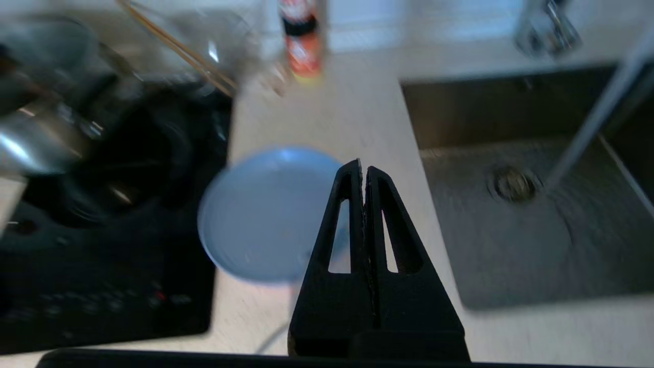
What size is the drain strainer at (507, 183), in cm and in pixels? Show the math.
Real size ≈ 9.6 cm
Endpoints: (489, 178), (536, 191)
Size in the image = √((536 - 489)² + (191 - 178)²) = 49 px
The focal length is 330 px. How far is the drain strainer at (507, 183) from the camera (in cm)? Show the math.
Depth = focal length × real size / size in the image = 330 × 9.6 / 49 = 64.7 cm
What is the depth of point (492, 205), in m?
0.68
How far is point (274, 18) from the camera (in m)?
0.57
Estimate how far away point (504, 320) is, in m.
0.36
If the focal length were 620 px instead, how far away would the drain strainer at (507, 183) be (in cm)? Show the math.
Depth = focal length × real size / size in the image = 620 × 9.6 / 49 = 121.5 cm
